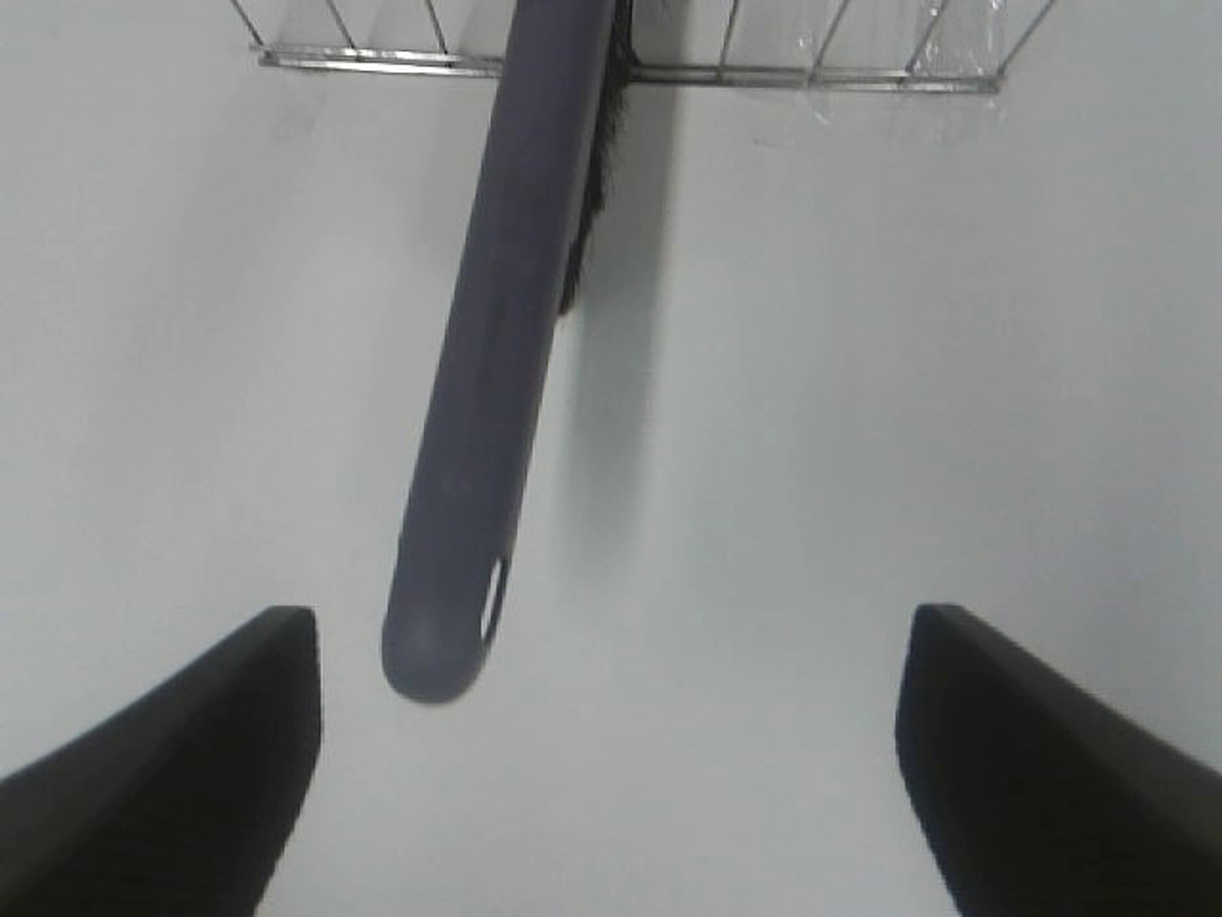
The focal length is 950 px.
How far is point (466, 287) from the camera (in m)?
0.251
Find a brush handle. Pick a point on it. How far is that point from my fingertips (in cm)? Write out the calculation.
Where the fingertips would meet: pixel (613, 673), depth ≈ 12.0 cm
Brush handle: pixel (464, 501), depth ≈ 23.7 cm
Ahead = object depth - fingertip depth = 23.7 - 12.0 = 11.7 cm
Right of the fingertips ≈ -3.7 cm
Down from the fingertips ≈ -1.2 cm
Straight-line distance = √(ahead² + right² + down²) = √(11.7² + (-3.7)² + (-1.2)²) = 12.3 cm
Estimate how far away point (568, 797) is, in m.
0.361
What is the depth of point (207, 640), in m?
0.366
